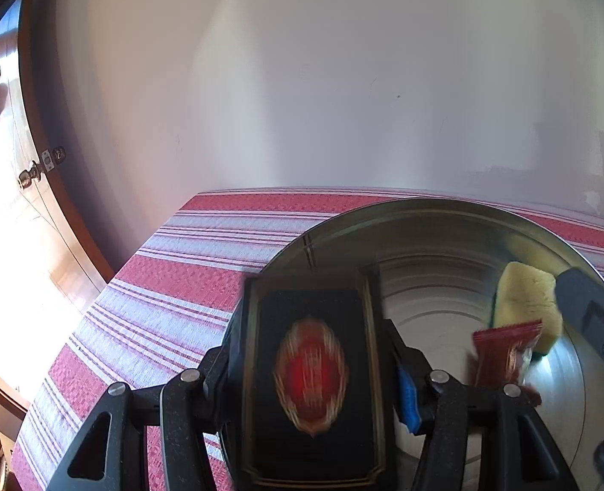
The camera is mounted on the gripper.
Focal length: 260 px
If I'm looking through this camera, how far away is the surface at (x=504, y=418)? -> It's about 4.5 cm away.
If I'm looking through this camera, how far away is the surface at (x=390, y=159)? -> It's about 33.6 cm away.
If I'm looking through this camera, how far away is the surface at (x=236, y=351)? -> It's about 7.4 cm away.
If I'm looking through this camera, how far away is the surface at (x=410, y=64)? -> It's about 24.7 cm away.
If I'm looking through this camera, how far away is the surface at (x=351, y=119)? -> It's about 31.7 cm away.
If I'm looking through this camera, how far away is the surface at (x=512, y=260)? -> It's about 16.8 cm away.
